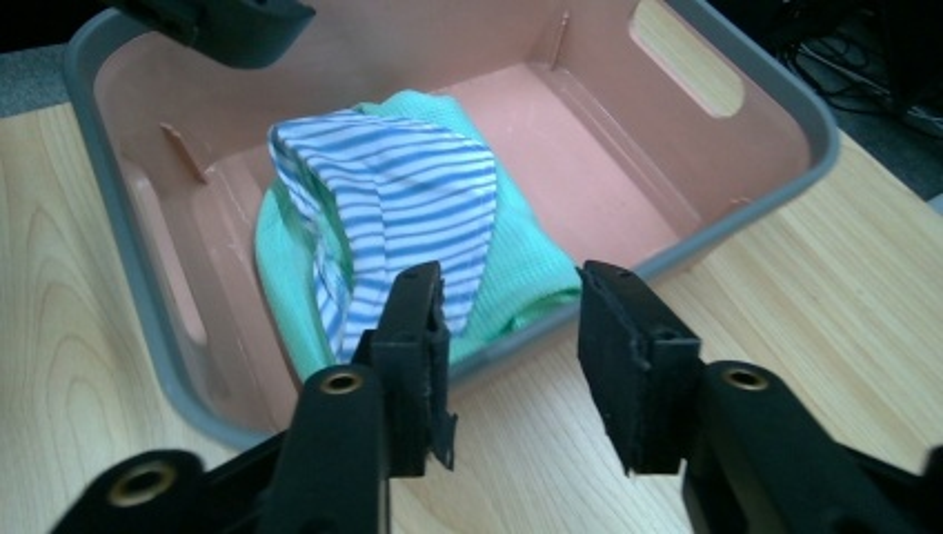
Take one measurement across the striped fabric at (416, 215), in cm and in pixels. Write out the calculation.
Actual size ≈ 8.8 cm
Endpoints: (314, 242), (495, 195)
Size in the image = √((495 - 314)² + (242 - 195)²) = 187 px
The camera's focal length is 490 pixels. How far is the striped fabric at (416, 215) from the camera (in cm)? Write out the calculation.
Distance = focal length · actual size / size in the image = 490 · 8.8 / 187 = 23.1 cm
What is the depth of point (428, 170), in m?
0.24
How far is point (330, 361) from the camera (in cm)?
21.1
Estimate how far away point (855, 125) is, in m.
1.39
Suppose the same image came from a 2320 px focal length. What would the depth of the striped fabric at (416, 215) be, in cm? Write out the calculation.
Distance = focal length · actual size / size in the image = 2320 · 8.8 / 187 = 109.2 cm
